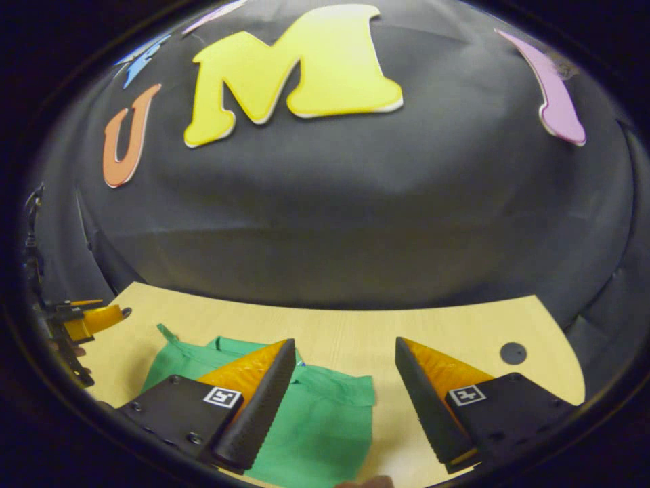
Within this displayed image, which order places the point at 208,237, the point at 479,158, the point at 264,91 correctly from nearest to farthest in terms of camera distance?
the point at 479,158 < the point at 264,91 < the point at 208,237

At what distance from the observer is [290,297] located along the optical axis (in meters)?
0.391

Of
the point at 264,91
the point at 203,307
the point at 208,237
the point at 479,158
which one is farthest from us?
the point at 203,307

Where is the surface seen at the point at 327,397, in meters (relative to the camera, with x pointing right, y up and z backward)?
(-0.002, -0.221, -0.212)

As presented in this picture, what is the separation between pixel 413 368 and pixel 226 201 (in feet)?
1.105

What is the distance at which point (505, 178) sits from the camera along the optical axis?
0.685 feet

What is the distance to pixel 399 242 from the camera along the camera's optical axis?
0.295 m

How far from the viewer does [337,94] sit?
0.217 m

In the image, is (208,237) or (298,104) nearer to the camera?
(298,104)

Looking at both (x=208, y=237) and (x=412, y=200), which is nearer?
(x=412, y=200)

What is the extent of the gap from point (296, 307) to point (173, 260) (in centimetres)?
30.4

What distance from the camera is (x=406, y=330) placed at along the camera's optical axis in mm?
310

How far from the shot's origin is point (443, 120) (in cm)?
19.9

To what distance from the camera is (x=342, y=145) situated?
248mm

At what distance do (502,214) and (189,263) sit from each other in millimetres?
577

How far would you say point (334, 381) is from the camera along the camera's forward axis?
23.6cm

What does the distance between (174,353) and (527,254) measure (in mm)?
653

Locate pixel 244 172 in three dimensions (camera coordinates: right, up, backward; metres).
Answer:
(-0.120, 0.118, -0.288)

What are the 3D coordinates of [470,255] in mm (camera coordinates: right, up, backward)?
(225, -20, -284)

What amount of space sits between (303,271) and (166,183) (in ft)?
1.084

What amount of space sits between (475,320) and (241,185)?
46.2 cm

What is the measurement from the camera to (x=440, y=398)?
0.058m
